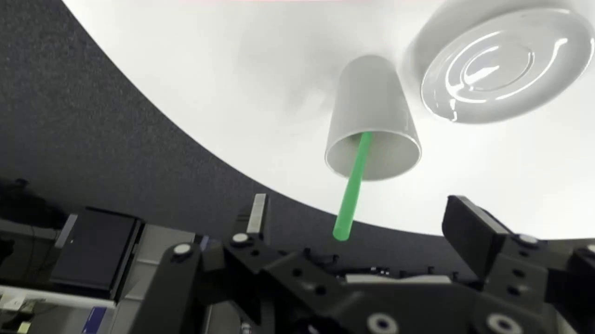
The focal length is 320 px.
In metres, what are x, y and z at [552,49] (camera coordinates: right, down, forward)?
(0.239, -0.108, 0.292)

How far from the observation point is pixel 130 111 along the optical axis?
1604 mm

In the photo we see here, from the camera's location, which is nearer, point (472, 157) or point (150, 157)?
point (472, 157)

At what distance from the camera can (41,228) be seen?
10.466 ft

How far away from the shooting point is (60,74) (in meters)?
1.420

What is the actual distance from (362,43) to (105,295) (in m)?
2.910

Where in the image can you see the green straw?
[351, 197]

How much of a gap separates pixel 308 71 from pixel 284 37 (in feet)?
0.160

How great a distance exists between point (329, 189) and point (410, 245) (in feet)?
8.604

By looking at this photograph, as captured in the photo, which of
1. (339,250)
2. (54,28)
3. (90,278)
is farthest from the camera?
(339,250)

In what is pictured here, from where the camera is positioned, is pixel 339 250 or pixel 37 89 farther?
pixel 339 250

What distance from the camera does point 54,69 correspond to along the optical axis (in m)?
1.394

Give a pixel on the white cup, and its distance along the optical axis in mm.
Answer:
(373,99), 286 mm

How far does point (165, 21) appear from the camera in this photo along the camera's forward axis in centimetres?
31.6

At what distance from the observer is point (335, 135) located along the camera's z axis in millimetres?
288

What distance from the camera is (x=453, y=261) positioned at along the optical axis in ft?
10.484

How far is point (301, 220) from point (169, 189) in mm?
1050

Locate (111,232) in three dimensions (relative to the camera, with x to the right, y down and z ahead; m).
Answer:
(-1.553, 0.563, 2.725)

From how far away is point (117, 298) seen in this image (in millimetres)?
2582
